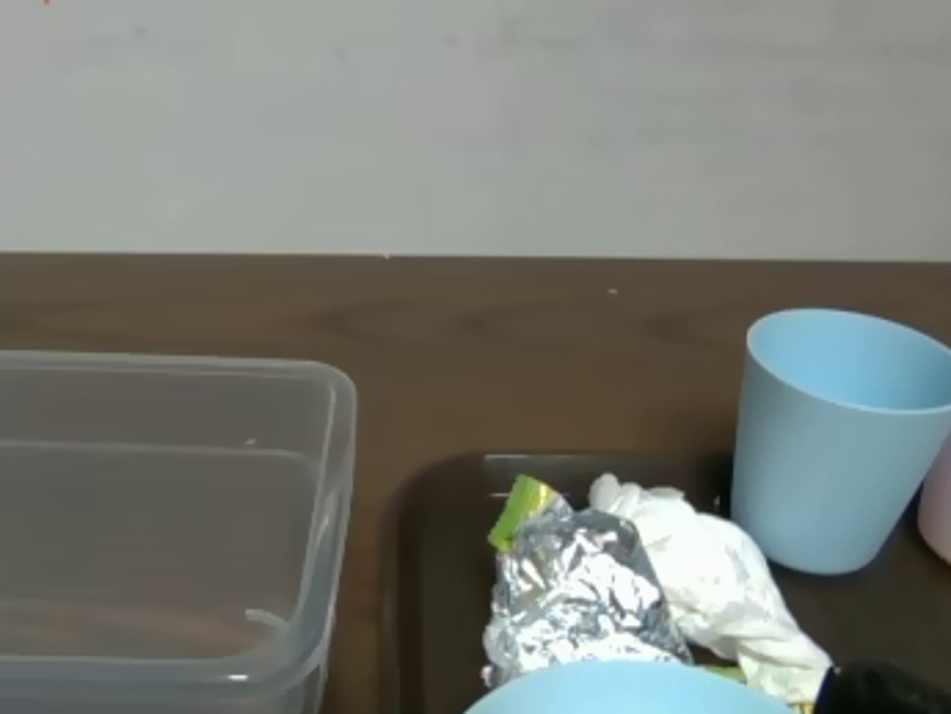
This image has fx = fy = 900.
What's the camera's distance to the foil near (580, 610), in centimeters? Looks like 29.4 cm.
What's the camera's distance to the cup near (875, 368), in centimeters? Looks like 34.6 cm.
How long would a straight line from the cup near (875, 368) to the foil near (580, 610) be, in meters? Roughly 0.158 m in a straight line.
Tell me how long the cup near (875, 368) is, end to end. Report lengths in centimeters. Estimated 10.0 cm.
